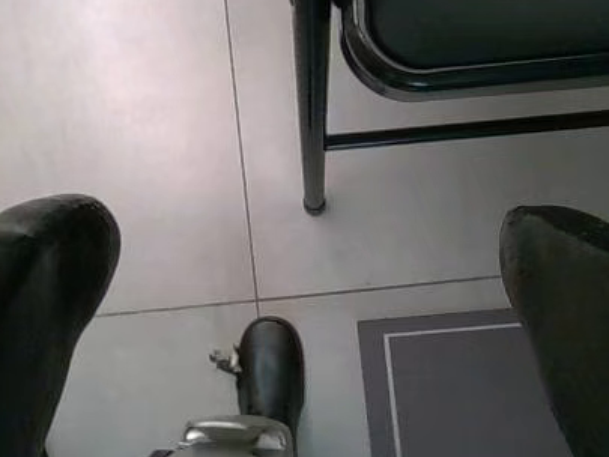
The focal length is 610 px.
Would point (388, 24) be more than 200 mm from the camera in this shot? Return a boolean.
true
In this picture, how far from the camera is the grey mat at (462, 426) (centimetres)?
The grey mat at (462, 426) sits about 66.8 cm away.
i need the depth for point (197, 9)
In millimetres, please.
I'd say 665 mm.
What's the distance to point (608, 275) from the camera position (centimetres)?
Around 7.9 cm.
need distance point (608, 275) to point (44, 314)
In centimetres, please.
Best guess: 7.1 cm.
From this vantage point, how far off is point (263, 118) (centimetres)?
66.3 cm.
